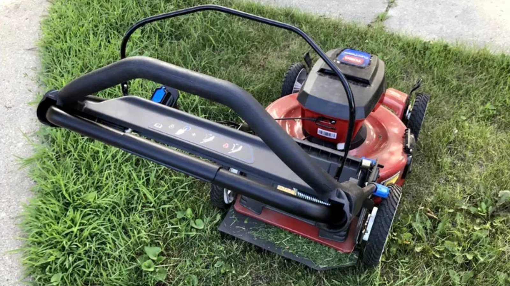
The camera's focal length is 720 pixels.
In this image, the depth of the black mower handle at pixel (x=215, y=95) is roughly 1.3 metres.
In this image, the depth of the mower control panel is roughly 1.5 metres.
In this image, the depth of the red plastic housing at pixel (x=370, y=148) is roughly 2.0 metres.
In this image, the depth of the point at (x=465, y=146) is roughly 2.2 metres.
In this image, the depth of the point at (x=52, y=202) is roughly 2.0 metres.
In this image, the depth of the point at (x=337, y=213) is roughly 1.4 metres.
